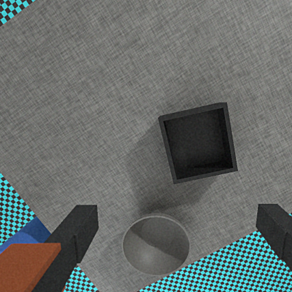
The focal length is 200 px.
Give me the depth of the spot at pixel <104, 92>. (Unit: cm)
34.8 cm

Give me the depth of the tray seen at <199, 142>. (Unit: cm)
34.0 cm

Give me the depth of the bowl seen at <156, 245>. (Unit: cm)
39.3 cm

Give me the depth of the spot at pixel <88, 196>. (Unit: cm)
39.4 cm

